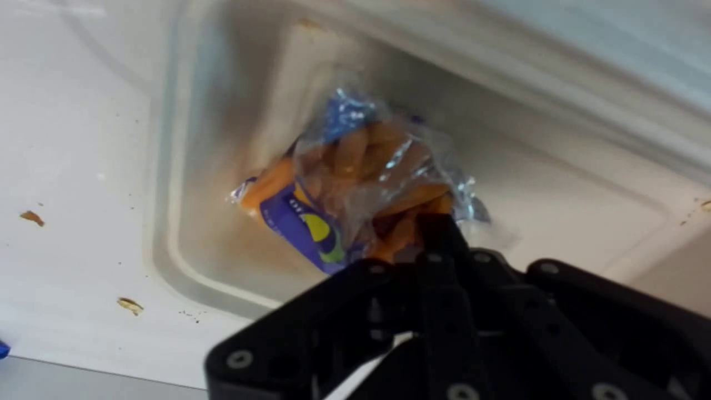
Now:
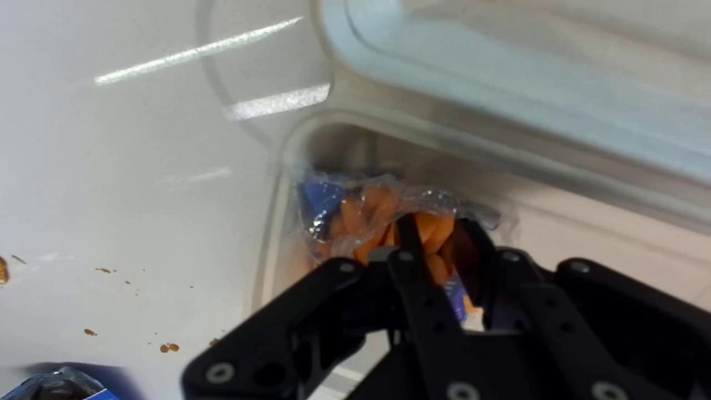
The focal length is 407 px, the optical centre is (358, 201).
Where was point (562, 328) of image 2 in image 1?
on the gripper
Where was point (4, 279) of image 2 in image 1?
out of view
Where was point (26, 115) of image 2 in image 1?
out of view
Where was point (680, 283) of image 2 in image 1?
[530, 253]
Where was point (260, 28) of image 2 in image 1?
out of view
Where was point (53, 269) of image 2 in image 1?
out of view
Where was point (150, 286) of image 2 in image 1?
out of view
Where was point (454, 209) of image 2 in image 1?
moved
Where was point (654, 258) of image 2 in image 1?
[518, 226]
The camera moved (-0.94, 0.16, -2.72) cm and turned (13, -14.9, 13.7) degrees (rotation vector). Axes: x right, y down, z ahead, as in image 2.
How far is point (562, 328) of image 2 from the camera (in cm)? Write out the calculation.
Same point in image 1: it moves with the camera, so can't triangulate
Depth by eye ~ 8.8 cm
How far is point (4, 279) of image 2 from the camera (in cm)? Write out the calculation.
Same point in image 1: out of view, so can't triangulate
Depth by eye ~ 30.5 cm
